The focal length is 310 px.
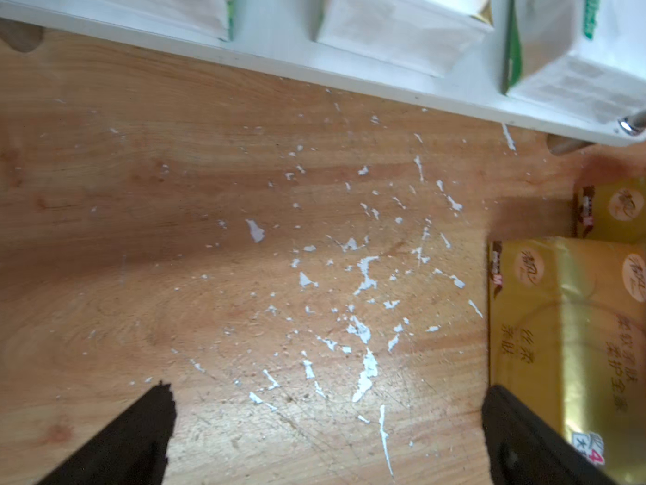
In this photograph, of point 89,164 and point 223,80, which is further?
point 223,80

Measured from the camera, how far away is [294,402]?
0.240 m

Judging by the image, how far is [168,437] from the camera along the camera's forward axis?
98mm

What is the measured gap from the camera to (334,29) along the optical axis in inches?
6.84

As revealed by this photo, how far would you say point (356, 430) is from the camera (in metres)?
0.250

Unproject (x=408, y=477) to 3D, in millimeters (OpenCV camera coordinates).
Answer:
(68, 174, 258)

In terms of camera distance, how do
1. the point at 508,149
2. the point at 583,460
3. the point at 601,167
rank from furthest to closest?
the point at 601,167, the point at 508,149, the point at 583,460

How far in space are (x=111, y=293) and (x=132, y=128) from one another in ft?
0.364

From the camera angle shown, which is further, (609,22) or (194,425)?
(194,425)

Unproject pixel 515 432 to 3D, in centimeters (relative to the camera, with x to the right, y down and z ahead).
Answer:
(4.8, 4.4, 8.0)

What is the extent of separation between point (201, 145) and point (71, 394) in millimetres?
179

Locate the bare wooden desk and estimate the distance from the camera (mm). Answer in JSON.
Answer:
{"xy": [67, 242], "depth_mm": 210}

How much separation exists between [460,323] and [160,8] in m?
0.298

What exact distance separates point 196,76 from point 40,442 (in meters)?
0.254

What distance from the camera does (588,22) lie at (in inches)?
6.80

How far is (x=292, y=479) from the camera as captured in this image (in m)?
0.237

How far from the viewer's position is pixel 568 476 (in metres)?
0.065

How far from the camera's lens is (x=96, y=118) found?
0.217 m
